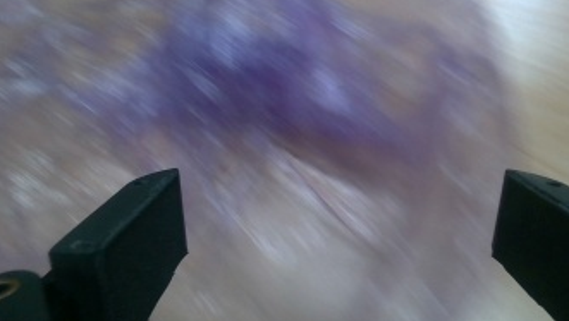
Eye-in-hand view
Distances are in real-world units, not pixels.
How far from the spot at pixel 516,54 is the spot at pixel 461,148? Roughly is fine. about 10 cm
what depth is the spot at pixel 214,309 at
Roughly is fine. about 18 cm
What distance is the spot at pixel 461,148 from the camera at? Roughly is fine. about 22 cm
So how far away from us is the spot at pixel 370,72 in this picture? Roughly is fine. about 24 cm
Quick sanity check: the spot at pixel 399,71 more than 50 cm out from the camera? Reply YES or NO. NO
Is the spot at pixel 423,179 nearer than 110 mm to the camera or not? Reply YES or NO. NO
